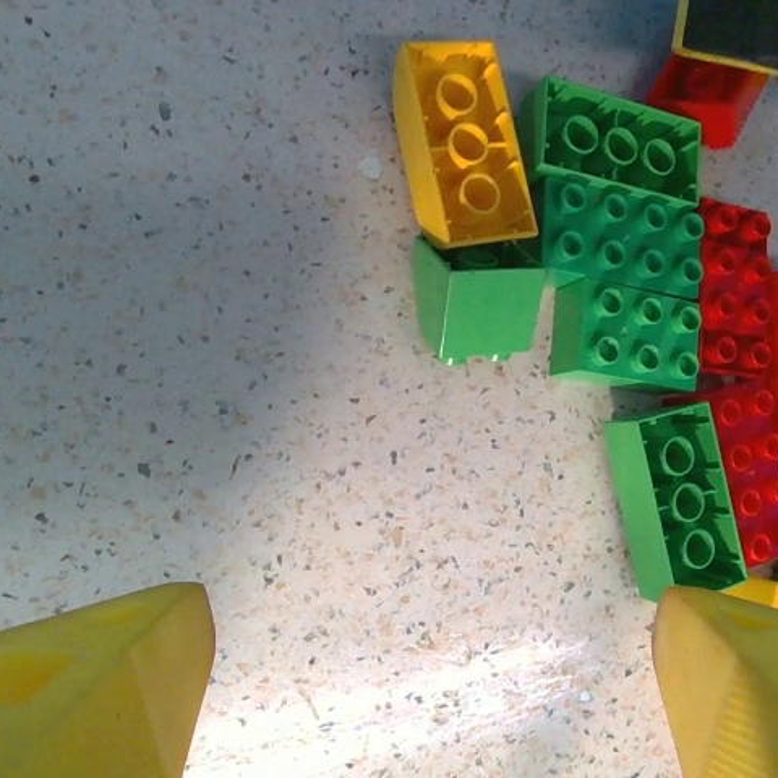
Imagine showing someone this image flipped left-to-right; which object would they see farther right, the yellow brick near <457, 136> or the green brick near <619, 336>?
The yellow brick
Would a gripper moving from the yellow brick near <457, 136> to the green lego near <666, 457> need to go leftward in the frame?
No
